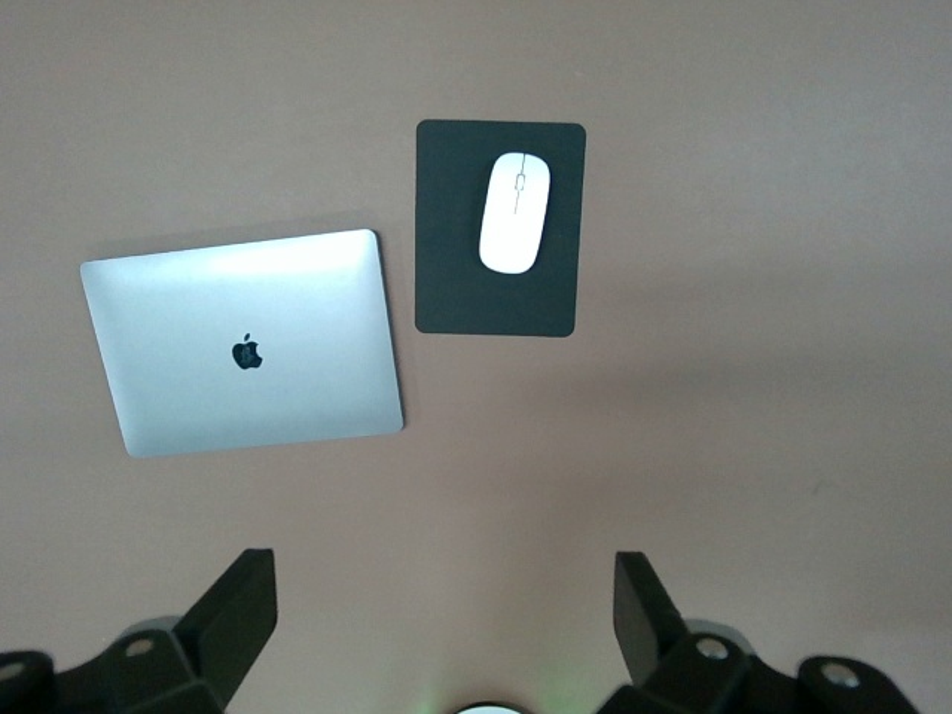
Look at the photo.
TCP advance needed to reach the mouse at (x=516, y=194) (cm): 40.2
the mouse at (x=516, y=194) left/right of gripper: right
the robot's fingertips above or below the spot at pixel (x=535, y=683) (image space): above
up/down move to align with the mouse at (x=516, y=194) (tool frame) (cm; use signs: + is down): -18.9
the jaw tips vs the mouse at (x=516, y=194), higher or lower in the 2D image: lower
